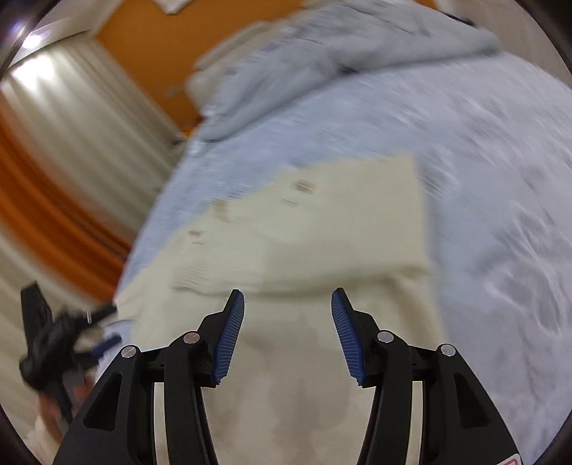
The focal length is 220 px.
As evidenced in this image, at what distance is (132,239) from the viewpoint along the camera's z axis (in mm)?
1218

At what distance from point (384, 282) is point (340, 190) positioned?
0.15 m

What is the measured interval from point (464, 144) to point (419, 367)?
320 mm

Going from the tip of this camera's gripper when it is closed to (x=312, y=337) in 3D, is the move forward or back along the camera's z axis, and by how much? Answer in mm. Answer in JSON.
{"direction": "forward", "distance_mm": 74}

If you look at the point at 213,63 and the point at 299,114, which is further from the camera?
the point at 213,63

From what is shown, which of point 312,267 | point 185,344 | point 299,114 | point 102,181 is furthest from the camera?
point 102,181

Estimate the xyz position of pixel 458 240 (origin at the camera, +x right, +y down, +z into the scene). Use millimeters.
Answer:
(170, 0, 172)

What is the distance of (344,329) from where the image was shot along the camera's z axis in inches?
3.71

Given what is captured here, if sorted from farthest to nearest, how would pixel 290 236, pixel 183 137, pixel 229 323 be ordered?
pixel 183 137, pixel 290 236, pixel 229 323

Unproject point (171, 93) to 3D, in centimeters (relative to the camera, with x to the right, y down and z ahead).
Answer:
(-108.9, -137.7, 151.9)

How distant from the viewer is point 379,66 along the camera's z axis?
0.51 m

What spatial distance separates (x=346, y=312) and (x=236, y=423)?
0.20 m

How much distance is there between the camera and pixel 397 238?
8.40 inches

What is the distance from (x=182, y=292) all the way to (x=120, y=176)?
4.664 ft

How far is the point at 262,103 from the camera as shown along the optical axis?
681 millimetres

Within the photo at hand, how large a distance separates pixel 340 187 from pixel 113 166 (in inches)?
64.25

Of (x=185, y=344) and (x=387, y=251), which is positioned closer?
(x=185, y=344)

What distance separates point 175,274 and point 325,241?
0.32 metres

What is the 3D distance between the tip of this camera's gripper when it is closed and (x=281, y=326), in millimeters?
115

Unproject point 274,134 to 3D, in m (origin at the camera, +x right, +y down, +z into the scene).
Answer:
(-0.037, -0.295, 0.567)

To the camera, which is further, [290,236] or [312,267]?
[290,236]

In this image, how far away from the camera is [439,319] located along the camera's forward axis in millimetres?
147

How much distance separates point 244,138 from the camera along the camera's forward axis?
0.68 m

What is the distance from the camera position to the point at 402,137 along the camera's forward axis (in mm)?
296

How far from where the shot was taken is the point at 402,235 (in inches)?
8.35

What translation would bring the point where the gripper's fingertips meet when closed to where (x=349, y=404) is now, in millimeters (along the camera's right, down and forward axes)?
(52, 104, 16)

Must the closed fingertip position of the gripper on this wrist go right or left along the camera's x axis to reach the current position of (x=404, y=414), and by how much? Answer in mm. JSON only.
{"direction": "right", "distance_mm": 32}
